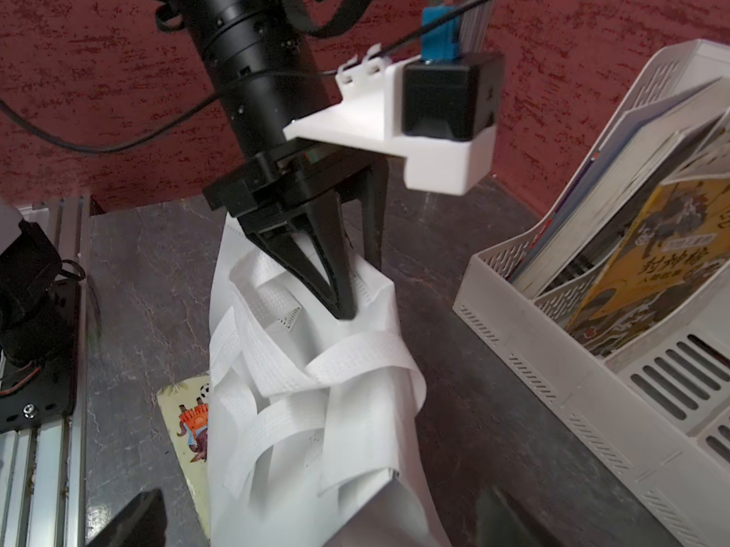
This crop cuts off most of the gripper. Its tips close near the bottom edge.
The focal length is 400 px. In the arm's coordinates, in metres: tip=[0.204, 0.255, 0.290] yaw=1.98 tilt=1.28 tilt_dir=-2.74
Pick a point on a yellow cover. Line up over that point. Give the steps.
Yellow cover: at (700, 216)
Spot straight below the gripper: below the picture
Gap right in the picture ≈ 0.327 m
Gap up in the picture ≈ 0.251 m
Picture right, in the arm's axes = (cos(yaw), sin(yaw)) = (cos(1.98), sin(1.98)) = (-0.398, 0.917)
Picture up, in the arm's axes = (-sin(yaw), cos(yaw)) = (-0.917, -0.398)
Move = gap right * picture right + gap up * picture up = 0.327 * (-0.398, 0.917) + 0.251 * (-0.917, -0.398) = (-0.360, 0.200) m
New position = tip + move = (0.204, 0.255) + (-0.360, 0.200) = (-0.156, 0.455) m
Length of the move = sqrt((-0.360)^2 + 0.200^2) = 0.412 m
Lined up before the move (within 0.02 m)? 0.412 >= 0.02, so no
